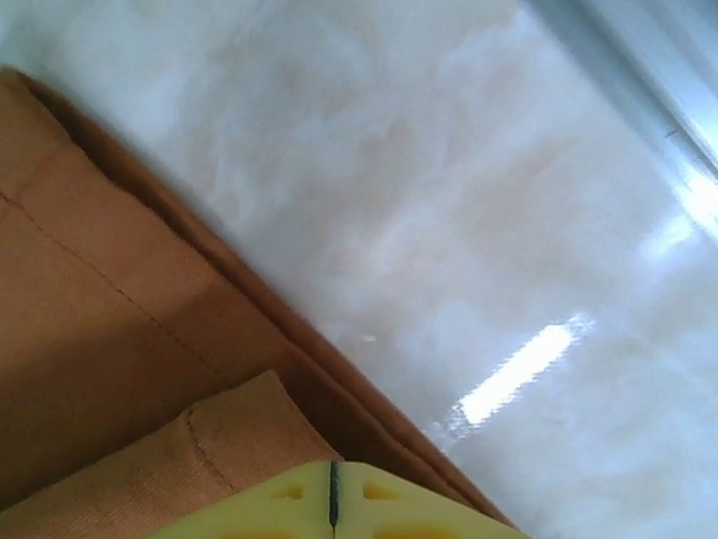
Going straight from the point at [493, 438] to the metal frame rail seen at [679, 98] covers 0.09 m.
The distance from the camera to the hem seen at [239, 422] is 0.12 m.
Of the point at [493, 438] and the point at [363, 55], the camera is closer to the point at [363, 55].
